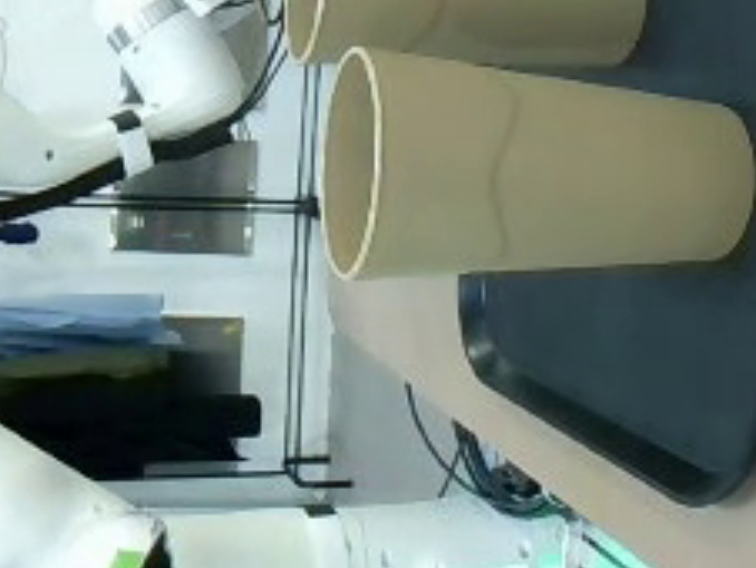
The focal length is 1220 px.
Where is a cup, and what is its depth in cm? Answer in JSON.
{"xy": [463, 168], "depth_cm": 42.0}
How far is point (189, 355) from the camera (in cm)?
403.7
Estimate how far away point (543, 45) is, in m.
0.564
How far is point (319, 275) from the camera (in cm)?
422.9
